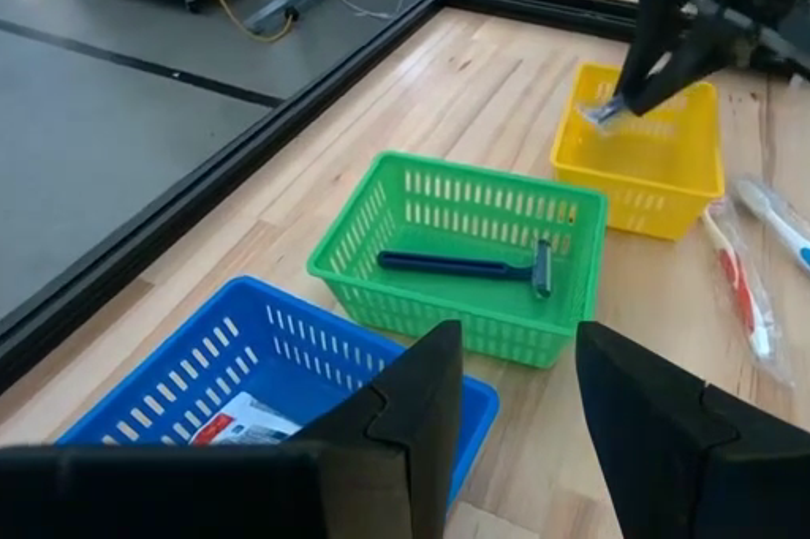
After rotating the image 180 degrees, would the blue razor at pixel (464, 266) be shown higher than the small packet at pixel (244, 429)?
No
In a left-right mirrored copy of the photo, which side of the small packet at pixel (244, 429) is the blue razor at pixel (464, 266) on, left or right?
Left
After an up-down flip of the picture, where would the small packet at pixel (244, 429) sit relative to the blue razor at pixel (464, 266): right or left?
Left
